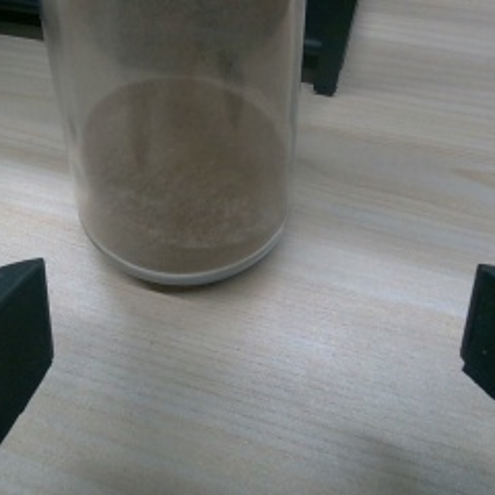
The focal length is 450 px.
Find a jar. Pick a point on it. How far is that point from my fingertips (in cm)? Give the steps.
Where the fingertips would meet: pixel (249, 273), depth ≈ 11.2 cm
Jar: pixel (176, 69), depth ≈ 12.5 cm
Ahead = object depth - fingertip depth = 12.5 - 11.2 = 1.3 cm
Right of the fingertips ≈ -1.9 cm
Down from the fingertips ≈ -5.6 cm
Total distance = √(ahead² + right² + down²) = √(1.3² + (-1.9)² + (-5.6)²) = 6.1 cm
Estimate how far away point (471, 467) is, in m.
0.14
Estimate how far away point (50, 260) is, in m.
0.19
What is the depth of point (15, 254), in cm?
19.8
